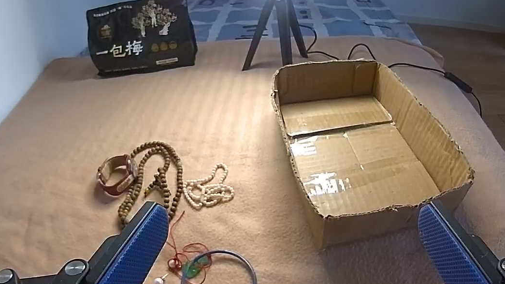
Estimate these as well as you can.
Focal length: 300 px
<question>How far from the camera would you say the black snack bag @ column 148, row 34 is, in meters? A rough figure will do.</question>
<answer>0.54 m</answer>
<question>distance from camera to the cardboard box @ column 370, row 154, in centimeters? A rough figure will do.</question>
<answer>37 cm</answer>
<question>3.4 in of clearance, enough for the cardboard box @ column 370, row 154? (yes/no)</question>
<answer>no</answer>
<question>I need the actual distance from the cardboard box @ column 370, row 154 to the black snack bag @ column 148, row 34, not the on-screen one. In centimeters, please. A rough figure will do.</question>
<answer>48 cm</answer>
